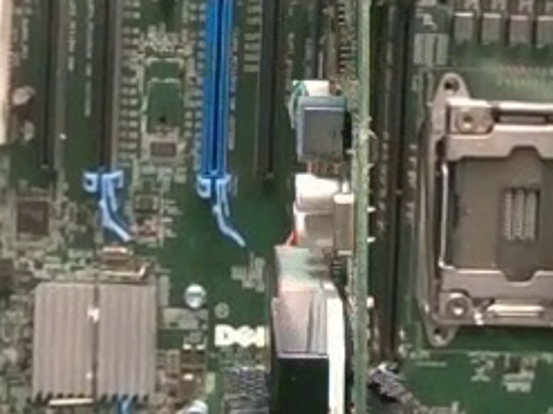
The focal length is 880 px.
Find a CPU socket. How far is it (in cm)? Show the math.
Position in the image: (513, 171)
Edges: (516, 324), (520, 103)
Apparent span = √((520 − 516)² + (324 − 103)²) = 221 px
Actual span ≈ 8.3 cm
Depth = focal length × actual span / apparent span = 880 × 8.3 / 221 = 33.0 cm
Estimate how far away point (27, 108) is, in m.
0.325
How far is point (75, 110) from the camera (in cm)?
32.6
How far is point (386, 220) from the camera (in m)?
0.329
